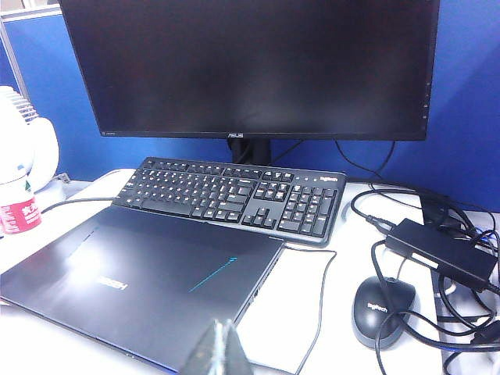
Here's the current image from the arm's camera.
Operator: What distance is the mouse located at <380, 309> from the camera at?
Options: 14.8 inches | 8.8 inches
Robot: 14.8 inches
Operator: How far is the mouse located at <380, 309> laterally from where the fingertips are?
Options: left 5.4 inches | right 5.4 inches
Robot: right 5.4 inches
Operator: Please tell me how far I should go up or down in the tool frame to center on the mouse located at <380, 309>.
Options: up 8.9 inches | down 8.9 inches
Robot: down 8.9 inches
